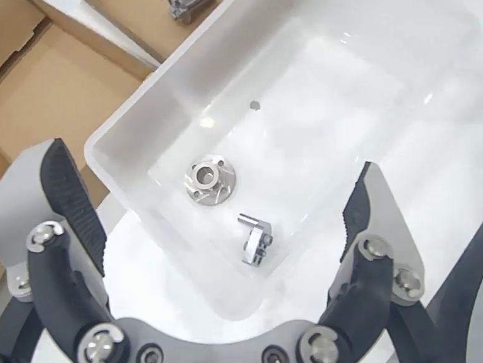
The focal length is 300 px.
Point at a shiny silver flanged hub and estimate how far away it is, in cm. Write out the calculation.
Pixel: (210, 179)
Opposite edges: (187, 192), (233, 169)
Size in the image = sqrt((233 - 187)^2 + (192 - 169)^2) = 51 px
True size ≈ 5.5 cm
Distance from the camera = focal length * true size / size in the image = 300 * 5.5 / 51 = 32.4 cm
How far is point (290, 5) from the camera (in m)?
0.357
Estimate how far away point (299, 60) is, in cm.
34.3
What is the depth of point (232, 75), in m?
0.360
